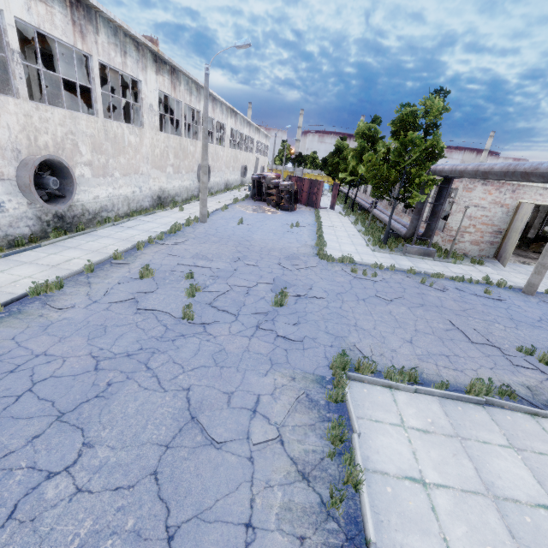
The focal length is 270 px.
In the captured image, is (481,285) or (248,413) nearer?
(248,413)

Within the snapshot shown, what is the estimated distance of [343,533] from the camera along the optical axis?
3592mm

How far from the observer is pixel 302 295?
987cm

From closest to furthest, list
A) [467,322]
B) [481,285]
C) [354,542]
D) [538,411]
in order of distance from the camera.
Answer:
[354,542] < [538,411] < [467,322] < [481,285]

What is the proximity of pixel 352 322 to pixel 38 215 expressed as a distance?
13524 millimetres

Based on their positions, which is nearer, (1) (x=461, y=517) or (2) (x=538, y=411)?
(1) (x=461, y=517)

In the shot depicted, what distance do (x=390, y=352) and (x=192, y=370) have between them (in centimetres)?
511

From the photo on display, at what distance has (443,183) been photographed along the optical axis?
16.2 meters

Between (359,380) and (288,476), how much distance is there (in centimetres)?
277

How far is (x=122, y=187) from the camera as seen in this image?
16.7 m

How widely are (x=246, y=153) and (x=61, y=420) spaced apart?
1850 inches

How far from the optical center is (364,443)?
481 cm

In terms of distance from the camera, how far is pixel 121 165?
16281 mm

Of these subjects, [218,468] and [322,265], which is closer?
[218,468]

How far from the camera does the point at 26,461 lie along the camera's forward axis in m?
3.92

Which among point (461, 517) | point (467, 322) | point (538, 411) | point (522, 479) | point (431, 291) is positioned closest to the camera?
point (461, 517)

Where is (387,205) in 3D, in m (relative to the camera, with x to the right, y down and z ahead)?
(14.17, -8.50, 34.22)

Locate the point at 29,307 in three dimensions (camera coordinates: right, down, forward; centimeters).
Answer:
(-653, 90, 732)

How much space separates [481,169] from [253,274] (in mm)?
10042

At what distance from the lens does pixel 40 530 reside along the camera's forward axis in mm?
3256

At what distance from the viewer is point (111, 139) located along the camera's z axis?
598 inches

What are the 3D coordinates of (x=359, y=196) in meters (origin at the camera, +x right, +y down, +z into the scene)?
(12.96, -11.79, 41.69)

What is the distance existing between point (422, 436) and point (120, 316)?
7576mm
